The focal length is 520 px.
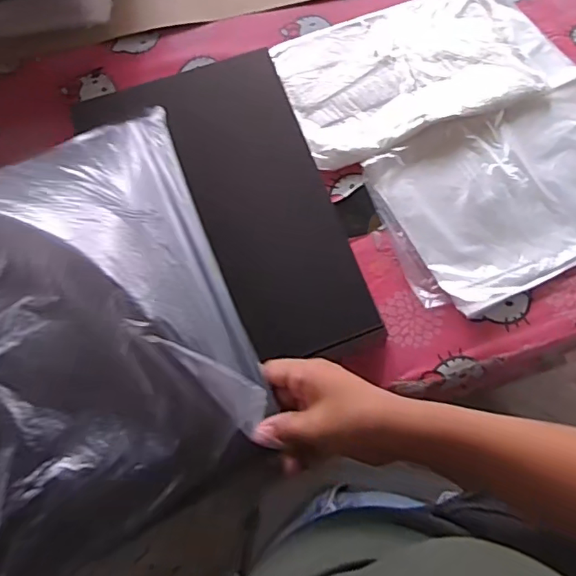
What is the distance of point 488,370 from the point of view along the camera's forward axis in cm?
53.8

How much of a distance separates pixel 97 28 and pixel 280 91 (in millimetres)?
319

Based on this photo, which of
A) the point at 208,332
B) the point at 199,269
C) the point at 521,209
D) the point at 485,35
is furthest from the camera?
the point at 485,35

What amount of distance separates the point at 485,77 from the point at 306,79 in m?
0.232

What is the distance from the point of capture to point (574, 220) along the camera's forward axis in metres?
0.556

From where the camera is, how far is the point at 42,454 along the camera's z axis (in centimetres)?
42.1

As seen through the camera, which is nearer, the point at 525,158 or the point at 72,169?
the point at 72,169

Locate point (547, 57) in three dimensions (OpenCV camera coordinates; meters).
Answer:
(0.344, -0.306, 0.617)

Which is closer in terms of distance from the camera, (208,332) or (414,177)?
(208,332)

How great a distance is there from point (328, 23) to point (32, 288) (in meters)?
0.508

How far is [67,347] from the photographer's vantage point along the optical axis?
443mm

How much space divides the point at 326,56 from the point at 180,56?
215 millimetres

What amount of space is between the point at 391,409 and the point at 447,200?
29.2cm

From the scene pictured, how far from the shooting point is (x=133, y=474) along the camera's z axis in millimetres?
412

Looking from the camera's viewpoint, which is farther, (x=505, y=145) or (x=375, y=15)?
(x=375, y=15)

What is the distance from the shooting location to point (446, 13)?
65.3 centimetres

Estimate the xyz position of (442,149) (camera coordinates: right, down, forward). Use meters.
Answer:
(0.191, -0.173, 0.603)

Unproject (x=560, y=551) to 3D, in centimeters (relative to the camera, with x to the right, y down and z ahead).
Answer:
(19.9, 18.2, 40.8)

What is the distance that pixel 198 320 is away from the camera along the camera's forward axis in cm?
43.0

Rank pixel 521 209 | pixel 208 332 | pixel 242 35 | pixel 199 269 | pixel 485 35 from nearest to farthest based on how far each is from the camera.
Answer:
pixel 208 332 < pixel 199 269 < pixel 521 209 < pixel 485 35 < pixel 242 35

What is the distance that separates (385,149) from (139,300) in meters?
0.343

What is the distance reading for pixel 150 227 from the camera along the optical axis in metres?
0.472

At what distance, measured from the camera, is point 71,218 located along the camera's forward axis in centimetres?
45.9
